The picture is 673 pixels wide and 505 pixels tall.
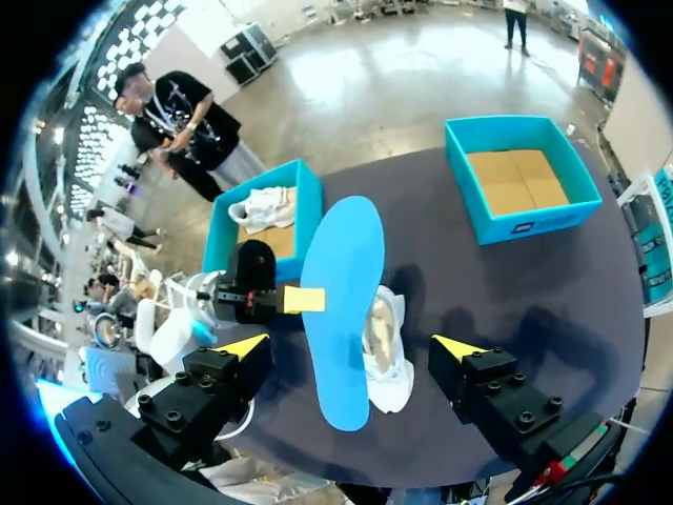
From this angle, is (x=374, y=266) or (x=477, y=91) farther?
(x=477, y=91)

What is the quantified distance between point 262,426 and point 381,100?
2652 mm

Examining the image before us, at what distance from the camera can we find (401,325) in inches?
18.94

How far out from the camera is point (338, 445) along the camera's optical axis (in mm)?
438

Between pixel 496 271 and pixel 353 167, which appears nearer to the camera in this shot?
pixel 496 271

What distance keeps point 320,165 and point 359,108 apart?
831 millimetres

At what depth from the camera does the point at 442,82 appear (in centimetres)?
173.0

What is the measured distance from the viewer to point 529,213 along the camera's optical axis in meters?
0.33

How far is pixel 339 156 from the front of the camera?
5.846 feet

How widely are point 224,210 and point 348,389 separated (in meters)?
0.74

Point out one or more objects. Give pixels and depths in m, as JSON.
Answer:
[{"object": "insole", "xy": [342, 305], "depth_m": 0.204}]

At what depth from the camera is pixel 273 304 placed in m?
0.22

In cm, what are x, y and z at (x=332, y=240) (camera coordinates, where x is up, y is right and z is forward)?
(1.9, -1.9, 23.0)

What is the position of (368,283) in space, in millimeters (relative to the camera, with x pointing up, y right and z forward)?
(-23, 16, 201)

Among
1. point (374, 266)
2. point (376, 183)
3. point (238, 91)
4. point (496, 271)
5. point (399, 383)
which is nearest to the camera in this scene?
point (374, 266)

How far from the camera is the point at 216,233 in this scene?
2.129 ft

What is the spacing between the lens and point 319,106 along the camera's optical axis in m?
2.17

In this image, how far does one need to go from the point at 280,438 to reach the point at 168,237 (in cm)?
350.0
